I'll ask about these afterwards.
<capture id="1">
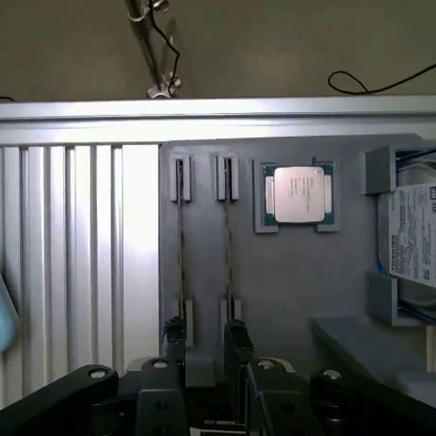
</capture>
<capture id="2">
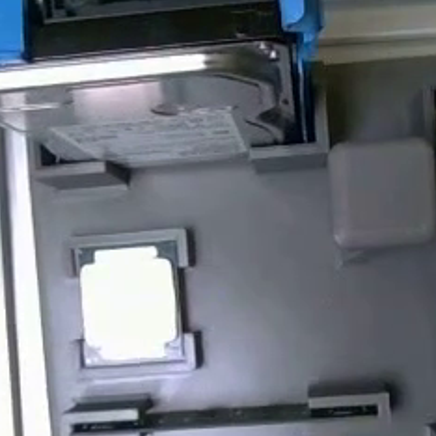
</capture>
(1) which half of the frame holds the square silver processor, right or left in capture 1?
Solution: right
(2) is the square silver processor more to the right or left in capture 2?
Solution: left
